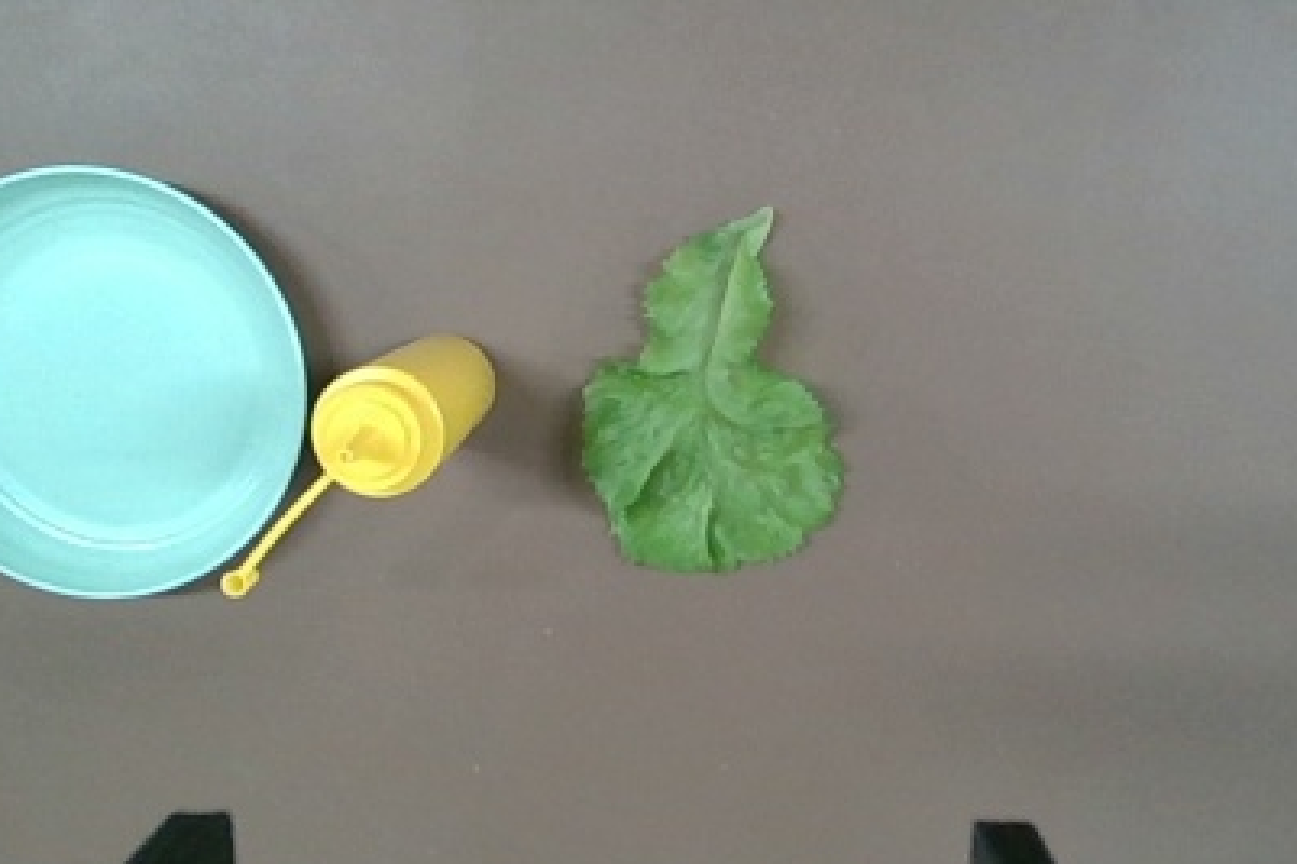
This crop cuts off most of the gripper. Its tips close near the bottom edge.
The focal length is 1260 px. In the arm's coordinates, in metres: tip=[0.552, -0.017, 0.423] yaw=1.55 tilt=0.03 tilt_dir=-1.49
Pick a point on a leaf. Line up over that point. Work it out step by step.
Leaf: at (713, 467)
Where the gripper would land: (690, 417)
Error right in the picture ≈ 0.010 m
Error up in the picture ≈ -0.024 m
Picture right, in the arm's axes = (cos(yaw), sin(yaw)) = (cos(1.55), sin(1.55)) = (0.021, 1.000)
Picture up, in the arm's axes = (-sin(yaw), cos(yaw)) = (-1.000, 0.021)
Move = error right * picture right + error up * picture up = 0.010 * (0.021, 1.000) + (-0.024) * (-1.000, 0.021) = (0.024, 0.009) m
New position = tip + move = (0.552, -0.017) + (0.024, 0.009) = (0.576, -0.008) m
Distance to move = sqrt(0.024^2 + 0.009^2) = 0.026 m
Lined up before moving (within 0.02 m)? 0.026 >= 0.02, so no
